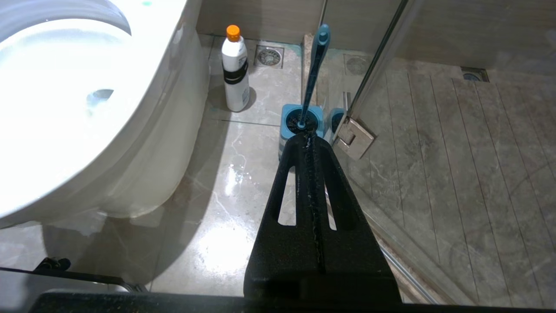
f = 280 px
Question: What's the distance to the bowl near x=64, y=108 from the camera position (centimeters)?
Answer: 57.2 cm

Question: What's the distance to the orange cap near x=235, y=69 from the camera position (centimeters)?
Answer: 71.3 cm

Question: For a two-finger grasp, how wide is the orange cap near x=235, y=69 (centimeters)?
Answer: 7.1 cm

